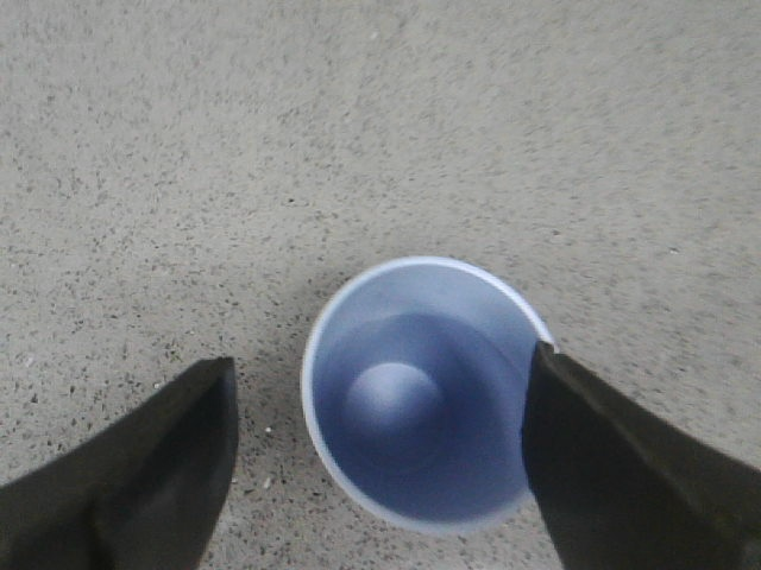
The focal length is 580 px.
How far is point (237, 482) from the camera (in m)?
0.255
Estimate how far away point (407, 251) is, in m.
0.304
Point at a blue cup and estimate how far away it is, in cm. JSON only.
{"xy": [419, 355], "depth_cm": 27.0}
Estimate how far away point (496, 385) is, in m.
0.221
